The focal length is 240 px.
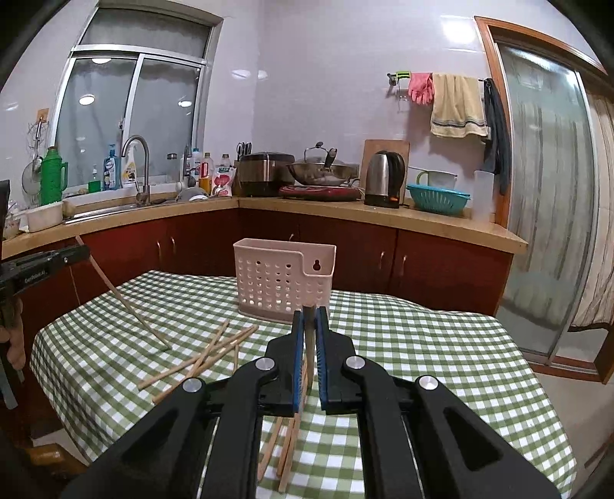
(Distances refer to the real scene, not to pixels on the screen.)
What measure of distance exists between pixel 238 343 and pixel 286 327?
0.325 feet

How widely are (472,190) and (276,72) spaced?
160.1 centimetres

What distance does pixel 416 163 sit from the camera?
1.068 metres

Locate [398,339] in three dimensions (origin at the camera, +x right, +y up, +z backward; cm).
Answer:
(16.4, -14.9, -39.5)

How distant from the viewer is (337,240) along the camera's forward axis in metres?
0.798

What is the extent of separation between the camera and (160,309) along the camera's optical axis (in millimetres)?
440

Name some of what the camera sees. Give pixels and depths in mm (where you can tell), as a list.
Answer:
- pink perforated utensil holder (284, 280): 416 mm
- glass sliding door (549, 230)

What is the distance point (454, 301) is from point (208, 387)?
732 millimetres

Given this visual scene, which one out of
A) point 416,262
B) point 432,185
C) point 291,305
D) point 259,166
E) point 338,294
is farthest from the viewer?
point 259,166

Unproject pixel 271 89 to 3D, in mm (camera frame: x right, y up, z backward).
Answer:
(-290, 1306, -1461)

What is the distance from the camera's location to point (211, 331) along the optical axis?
1.304 ft

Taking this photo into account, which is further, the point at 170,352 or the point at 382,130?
the point at 382,130

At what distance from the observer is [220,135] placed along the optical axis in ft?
4.717

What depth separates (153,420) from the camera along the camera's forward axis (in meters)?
0.043

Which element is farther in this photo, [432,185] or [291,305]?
[432,185]

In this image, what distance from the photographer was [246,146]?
1.268 meters

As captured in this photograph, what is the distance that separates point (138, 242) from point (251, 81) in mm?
1604

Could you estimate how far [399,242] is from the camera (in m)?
0.679
